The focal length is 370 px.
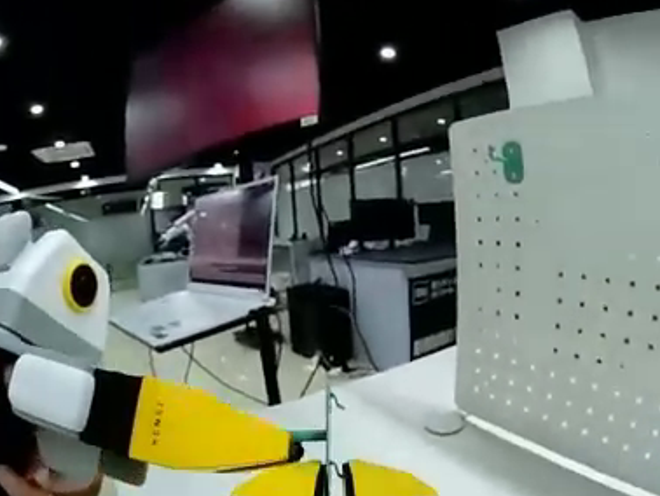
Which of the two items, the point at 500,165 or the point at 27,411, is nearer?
the point at 27,411

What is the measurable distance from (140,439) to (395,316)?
2.277m

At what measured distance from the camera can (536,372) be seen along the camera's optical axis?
0.327m

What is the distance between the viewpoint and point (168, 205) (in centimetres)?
489.7

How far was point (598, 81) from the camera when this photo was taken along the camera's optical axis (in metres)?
1.973

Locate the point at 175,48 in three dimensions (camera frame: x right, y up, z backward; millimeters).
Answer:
(-354, 475, -715)

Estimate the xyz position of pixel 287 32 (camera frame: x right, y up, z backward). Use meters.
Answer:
(-0.073, 0.376, -0.557)

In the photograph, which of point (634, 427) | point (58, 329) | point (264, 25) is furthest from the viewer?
point (264, 25)

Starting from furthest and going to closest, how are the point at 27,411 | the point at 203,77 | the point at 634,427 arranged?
the point at 203,77
the point at 634,427
the point at 27,411

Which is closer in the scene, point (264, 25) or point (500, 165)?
point (500, 165)

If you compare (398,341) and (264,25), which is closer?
(264,25)

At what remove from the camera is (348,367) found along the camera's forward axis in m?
2.563

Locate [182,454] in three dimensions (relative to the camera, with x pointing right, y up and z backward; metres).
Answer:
(-0.044, -0.059, -0.089)

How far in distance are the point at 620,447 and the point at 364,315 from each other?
235.1 centimetres

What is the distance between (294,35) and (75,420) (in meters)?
0.624

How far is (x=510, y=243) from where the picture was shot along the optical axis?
0.354 m

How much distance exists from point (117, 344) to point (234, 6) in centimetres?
358.0

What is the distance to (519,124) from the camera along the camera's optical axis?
0.326 m

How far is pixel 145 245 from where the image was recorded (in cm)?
528.8

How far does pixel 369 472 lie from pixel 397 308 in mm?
2238

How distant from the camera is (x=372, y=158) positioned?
5.049 meters

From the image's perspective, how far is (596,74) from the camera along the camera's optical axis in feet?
6.422

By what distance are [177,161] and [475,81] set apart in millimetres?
3655
